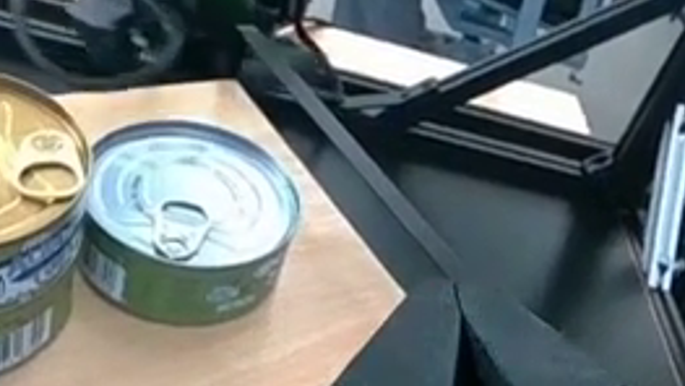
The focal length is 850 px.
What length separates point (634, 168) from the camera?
2.379ft

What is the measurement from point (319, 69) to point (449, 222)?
0.178 metres

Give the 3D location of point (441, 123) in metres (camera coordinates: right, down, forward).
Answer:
(0.089, -0.062, 0.751)

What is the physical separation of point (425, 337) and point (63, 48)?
2.133ft

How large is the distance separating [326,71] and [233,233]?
432mm

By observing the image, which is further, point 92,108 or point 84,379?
point 92,108

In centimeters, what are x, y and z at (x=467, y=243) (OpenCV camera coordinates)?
(9.6, 3.8, 64.6)

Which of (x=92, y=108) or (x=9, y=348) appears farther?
(x=92, y=108)

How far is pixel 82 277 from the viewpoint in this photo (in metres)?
0.320

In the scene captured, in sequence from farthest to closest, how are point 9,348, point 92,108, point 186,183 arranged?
point 92,108 > point 186,183 > point 9,348

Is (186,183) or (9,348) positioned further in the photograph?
(186,183)

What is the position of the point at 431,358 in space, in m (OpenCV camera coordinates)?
(0.008, 0.015, 0.079)

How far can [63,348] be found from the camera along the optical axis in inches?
11.72

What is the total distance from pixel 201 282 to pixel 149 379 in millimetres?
37

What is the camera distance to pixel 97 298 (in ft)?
1.039

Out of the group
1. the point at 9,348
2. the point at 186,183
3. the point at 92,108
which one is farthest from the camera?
the point at 92,108

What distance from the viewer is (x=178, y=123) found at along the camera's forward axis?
35.3cm

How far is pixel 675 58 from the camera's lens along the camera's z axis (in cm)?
68.0

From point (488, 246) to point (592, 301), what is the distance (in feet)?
0.291

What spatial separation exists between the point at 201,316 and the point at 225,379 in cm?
2.5

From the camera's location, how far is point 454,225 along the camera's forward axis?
2.162 ft

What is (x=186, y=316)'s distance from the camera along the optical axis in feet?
1.032

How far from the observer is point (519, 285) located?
0.624 meters
